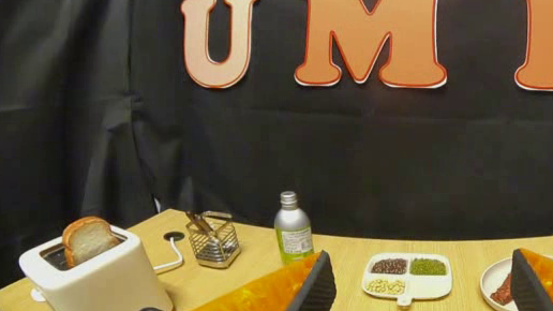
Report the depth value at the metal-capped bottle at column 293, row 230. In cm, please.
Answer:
59.3 centimeters
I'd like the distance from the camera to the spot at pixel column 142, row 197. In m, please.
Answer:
1.259 meters
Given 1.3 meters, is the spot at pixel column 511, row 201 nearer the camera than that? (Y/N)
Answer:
Y
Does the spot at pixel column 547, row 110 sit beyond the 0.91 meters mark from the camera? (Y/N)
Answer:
N
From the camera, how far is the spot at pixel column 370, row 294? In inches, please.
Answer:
21.9 inches
